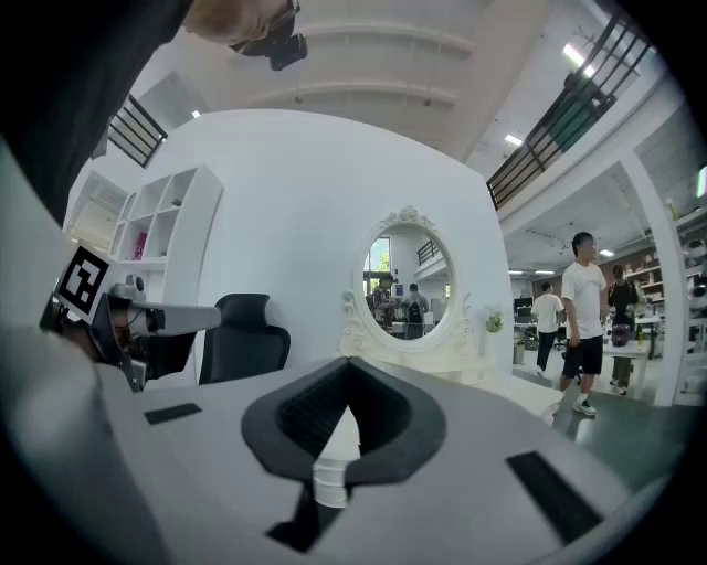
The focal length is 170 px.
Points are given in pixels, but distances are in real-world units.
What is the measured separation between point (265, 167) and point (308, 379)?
132.7 centimetres

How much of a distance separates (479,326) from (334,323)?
734 mm

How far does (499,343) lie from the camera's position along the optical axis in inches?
25.61

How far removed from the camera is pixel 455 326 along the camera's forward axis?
0.719 metres

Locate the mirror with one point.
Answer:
[405, 288]

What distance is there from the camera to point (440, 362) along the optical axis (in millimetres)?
686

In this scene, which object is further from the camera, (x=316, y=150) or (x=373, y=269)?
(x=316, y=150)

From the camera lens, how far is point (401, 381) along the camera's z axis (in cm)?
7.5

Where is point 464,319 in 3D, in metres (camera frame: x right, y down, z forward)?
(0.548, 0.199, 0.723)

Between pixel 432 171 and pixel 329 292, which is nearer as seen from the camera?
pixel 329 292

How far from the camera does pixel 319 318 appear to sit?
0.758m

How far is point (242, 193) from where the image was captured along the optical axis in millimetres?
913

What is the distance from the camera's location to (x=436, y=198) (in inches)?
34.53

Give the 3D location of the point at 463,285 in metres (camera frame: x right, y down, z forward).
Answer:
(0.558, 0.031, 0.757)

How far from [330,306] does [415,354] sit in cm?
45.5

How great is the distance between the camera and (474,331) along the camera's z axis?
710mm

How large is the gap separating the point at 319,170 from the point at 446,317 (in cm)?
110.4
